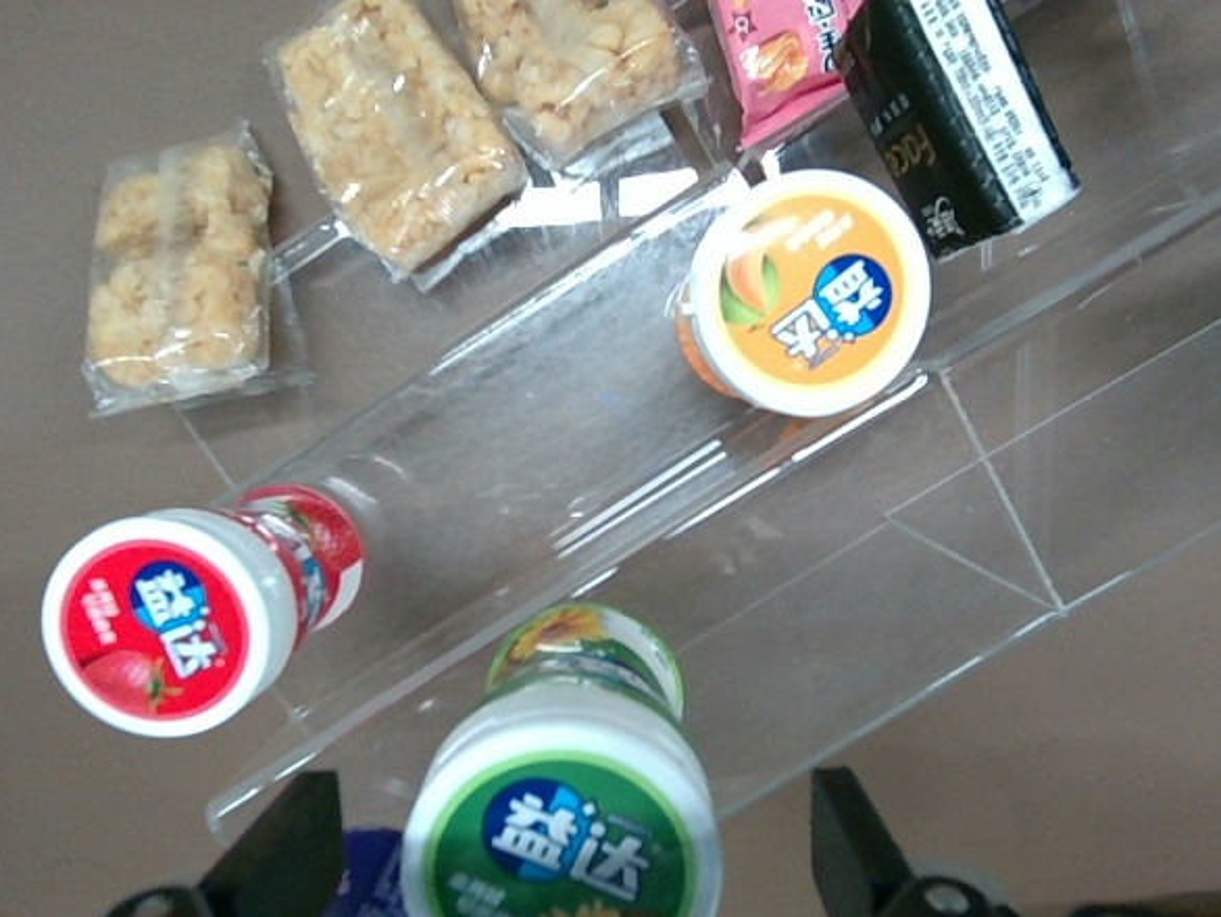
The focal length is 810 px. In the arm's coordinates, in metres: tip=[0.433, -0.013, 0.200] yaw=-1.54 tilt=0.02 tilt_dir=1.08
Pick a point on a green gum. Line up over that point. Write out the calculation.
Green gum: at (563, 847)
Where the gripper would land: (583, 777)
Error right in the picture: about -0.001 m
Error up in the picture: about -0.002 m
Picture right, in the arm's axes = (cos(yaw), sin(yaw)) = (cos(-1.54), sin(-1.54)) = (0.031, -1.000)
Picture up, in the arm's axes = (-sin(yaw), cos(yaw)) = (1.000, 0.031)
Move = error right * picture right + error up * picture up = -0.001 * (0.031, -1.000) + (-0.002) * (1.000, 0.031) = (-0.002, 0.001) m
New position = tip + move = (0.433, -0.013) + (-0.002, 0.001) = (0.431, -0.012) m
Distance to move = sqrt((-0.002)^2 + 0.001^2) = 0.002 m
Lined up to begin with (within 0.02 m)? 0.002 < 0.02, so yes
